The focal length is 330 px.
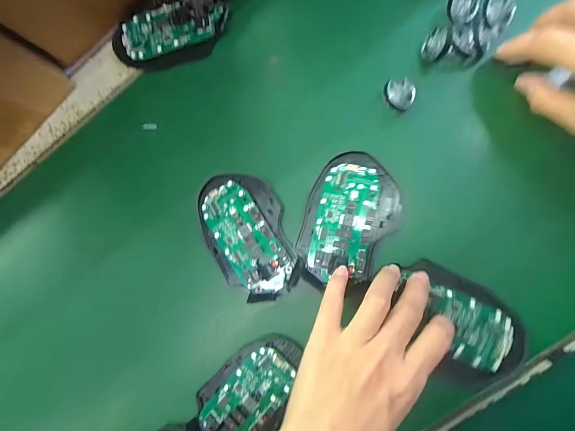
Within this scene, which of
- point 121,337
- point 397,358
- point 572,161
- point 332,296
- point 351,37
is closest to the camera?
point 397,358

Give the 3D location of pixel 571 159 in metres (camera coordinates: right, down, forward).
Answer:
(0.220, -0.044, 0.256)

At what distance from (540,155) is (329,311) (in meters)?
0.212

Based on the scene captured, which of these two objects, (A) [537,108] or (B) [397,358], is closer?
(B) [397,358]

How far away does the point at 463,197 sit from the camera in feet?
0.956

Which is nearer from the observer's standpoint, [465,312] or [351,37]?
[465,312]

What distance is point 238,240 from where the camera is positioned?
289mm

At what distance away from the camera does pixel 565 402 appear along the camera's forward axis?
24.3cm

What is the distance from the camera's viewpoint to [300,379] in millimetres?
210

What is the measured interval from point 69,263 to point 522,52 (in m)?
0.686

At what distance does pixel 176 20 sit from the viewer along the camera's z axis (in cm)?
31.5

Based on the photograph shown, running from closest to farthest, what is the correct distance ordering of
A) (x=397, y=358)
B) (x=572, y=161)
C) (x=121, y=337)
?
(x=397, y=358)
(x=572, y=161)
(x=121, y=337)

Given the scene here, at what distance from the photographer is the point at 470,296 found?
0.251m

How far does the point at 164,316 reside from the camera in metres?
0.814

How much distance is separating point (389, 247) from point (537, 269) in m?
0.123

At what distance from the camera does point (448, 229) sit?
11.74 inches

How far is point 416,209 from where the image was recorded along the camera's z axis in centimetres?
29.9

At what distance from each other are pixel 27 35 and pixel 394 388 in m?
0.427

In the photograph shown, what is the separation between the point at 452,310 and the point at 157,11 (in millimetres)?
373

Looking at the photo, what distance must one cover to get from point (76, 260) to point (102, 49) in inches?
16.19

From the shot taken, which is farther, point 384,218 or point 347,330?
point 384,218

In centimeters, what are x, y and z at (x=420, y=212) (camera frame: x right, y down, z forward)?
(12.0, -0.3, 29.9)

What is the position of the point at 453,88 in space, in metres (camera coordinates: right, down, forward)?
(0.138, -0.104, 0.273)
